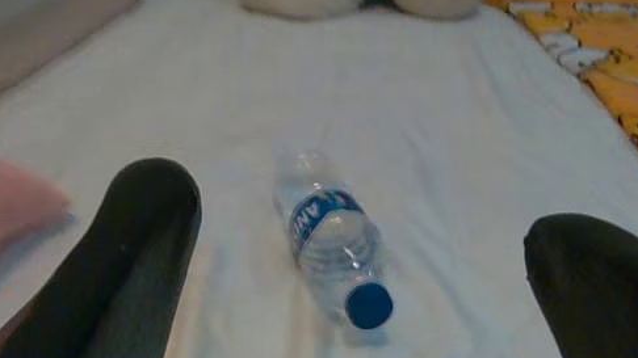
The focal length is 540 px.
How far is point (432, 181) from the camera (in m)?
0.532
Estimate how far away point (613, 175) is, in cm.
55.0
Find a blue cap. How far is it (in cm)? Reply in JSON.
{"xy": [368, 302], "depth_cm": 34.2}
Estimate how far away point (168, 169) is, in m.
0.098
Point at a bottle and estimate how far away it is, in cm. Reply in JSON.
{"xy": [335, 243], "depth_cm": 37.3}
